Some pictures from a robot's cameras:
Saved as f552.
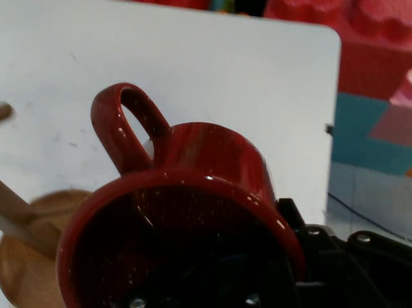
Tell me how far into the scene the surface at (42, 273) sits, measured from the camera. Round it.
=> Somewhere near 43cm.
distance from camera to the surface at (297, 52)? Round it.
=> About 61cm from the camera.
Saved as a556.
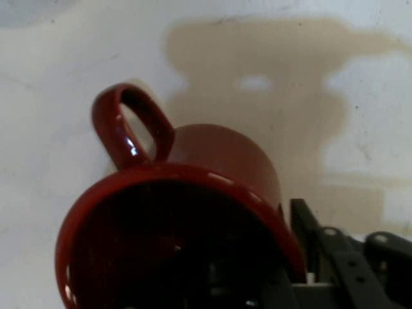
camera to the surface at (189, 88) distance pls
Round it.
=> The surface at (189, 88) sits about 21cm away.
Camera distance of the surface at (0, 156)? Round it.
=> It's 24cm away.
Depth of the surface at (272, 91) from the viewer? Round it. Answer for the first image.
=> The depth is 57cm.
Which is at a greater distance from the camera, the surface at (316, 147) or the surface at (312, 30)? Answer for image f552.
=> The surface at (312, 30) lies farther out.
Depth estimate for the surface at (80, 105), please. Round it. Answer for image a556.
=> Around 22cm.
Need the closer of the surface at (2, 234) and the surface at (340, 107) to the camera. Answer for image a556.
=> The surface at (340, 107) is nearer the lens.
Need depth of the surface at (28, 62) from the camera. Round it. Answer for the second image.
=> About 22cm.
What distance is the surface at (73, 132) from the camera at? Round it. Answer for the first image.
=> Close to 54cm.
